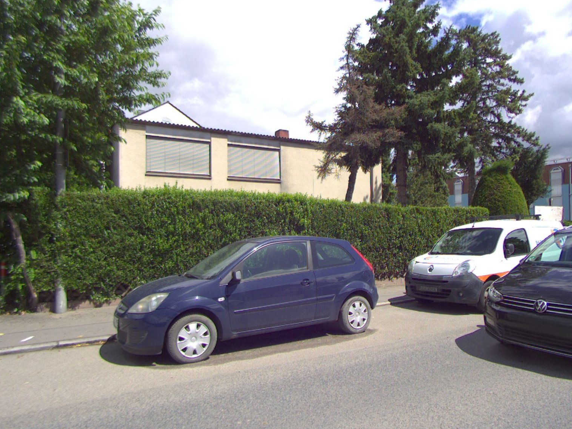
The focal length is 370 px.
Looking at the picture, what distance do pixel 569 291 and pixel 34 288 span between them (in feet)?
26.5

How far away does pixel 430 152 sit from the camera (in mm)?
13097

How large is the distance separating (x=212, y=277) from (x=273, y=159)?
1540 cm

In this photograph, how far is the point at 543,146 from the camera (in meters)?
17.4

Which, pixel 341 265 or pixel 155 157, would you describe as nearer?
pixel 341 265

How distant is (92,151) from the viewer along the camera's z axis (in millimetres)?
7426

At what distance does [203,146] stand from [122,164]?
368cm

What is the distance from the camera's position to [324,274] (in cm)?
529

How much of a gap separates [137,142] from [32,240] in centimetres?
1057

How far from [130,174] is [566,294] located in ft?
51.8

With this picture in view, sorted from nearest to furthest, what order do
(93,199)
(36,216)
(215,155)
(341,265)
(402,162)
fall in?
1. (341,265)
2. (36,216)
3. (93,199)
4. (402,162)
5. (215,155)

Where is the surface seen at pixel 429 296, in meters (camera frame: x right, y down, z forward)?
(2.82, 1.54, 7.20)

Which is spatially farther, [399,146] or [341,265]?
[399,146]

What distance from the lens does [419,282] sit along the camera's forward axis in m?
7.43

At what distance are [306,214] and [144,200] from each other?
3.76m

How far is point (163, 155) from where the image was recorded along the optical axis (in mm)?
17046

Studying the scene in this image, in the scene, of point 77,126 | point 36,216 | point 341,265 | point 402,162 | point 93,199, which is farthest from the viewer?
point 402,162

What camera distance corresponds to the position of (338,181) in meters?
21.6

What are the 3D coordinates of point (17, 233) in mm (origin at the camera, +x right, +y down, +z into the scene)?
(-4630, 308, 6564)

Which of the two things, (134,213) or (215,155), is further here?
(215,155)

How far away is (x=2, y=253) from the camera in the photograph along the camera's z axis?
7025 millimetres

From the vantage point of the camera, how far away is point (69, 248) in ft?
22.5

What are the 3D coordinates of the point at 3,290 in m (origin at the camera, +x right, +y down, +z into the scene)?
(-4.99, 1.30, 6.70)
